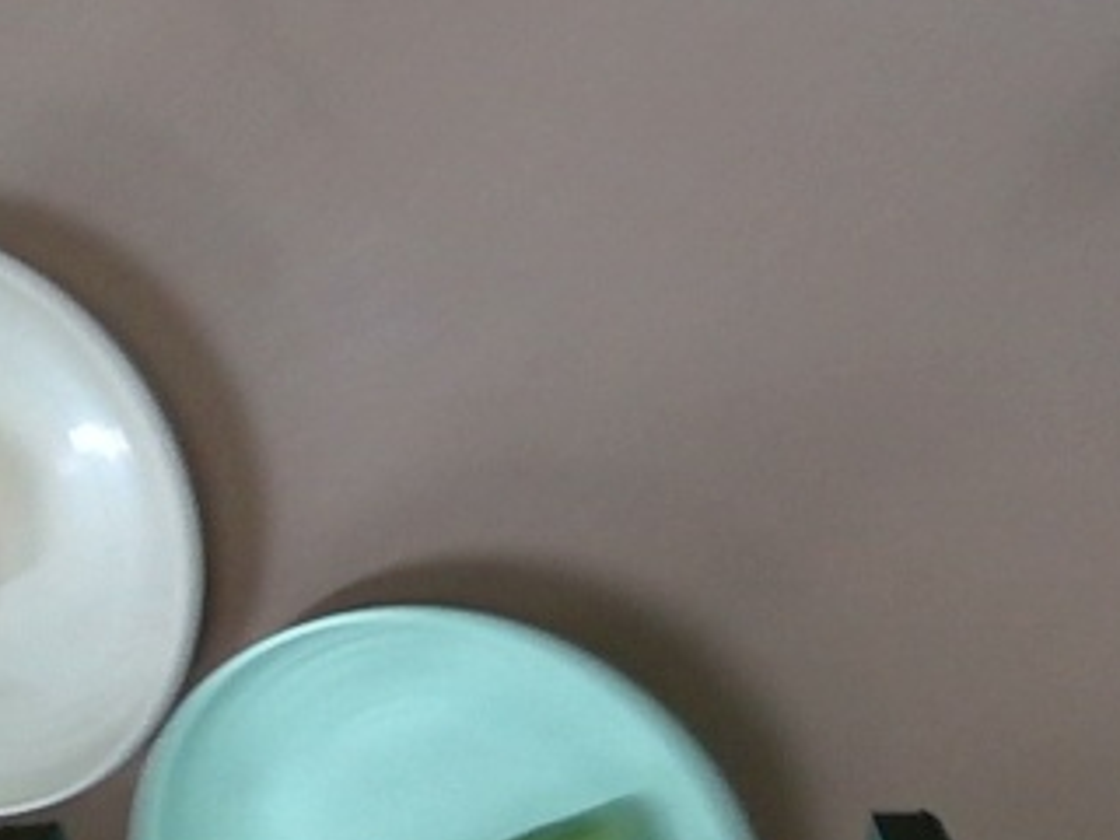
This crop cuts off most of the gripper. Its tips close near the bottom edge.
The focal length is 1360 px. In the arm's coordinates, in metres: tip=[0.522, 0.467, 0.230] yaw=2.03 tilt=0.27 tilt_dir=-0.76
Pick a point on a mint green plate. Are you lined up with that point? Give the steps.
Mint green plate: pixel (369, 750)
Where the gripper would land: (715, 390)
Gap right in the picture ≈ -0.101 m
Gap up in the picture ≈ -0.112 m
Picture right, in the arm's axes = (cos(yaw), sin(yaw)) = (cos(2.03), sin(2.03)) = (-0.443, 0.896)
Picture up, in the arm's axes = (-sin(yaw), cos(yaw)) = (-0.896, -0.443)
Move = gap right × picture right + gap up × picture up = -0.101 × (-0.443, 0.896) + (-0.112) × (-0.896, -0.443) = (0.145, -0.041) m
Goal = tip + move = (0.522, 0.467) + (0.145, -0.041) = (0.667, 0.426) m
Length of the move = √(0.145² + (-0.041)²) = 0.151 m
Lined up (within 0.02 m)? 0.151 ≥ 0.02, so no
